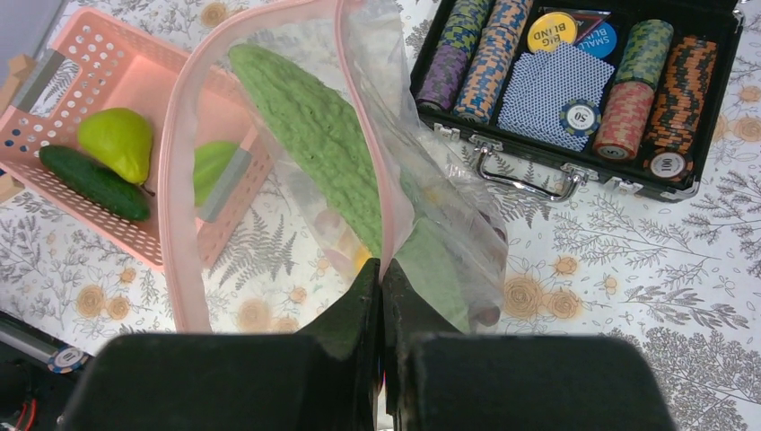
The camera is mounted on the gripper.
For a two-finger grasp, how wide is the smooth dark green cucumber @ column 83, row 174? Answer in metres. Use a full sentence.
Width-wise, the smooth dark green cucumber @ column 83, row 174 comes in at 0.041 metres.

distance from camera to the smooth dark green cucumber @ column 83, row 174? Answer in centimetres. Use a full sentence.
Seen from the camera, the smooth dark green cucumber @ column 83, row 174 lies at a depth of 45.4 centimetres.

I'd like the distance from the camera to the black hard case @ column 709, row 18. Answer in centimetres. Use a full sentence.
The z-distance from the camera to the black hard case @ column 709, row 18 is 38.6 centimetres.

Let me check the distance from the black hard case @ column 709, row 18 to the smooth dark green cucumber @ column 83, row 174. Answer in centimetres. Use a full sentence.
A string stretched from the black hard case @ column 709, row 18 to the smooth dark green cucumber @ column 83, row 174 would measure 70.2 centimetres.

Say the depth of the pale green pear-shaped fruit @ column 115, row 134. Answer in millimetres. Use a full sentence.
Measured from the camera, the pale green pear-shaped fruit @ column 115, row 134 is 448 millimetres away.

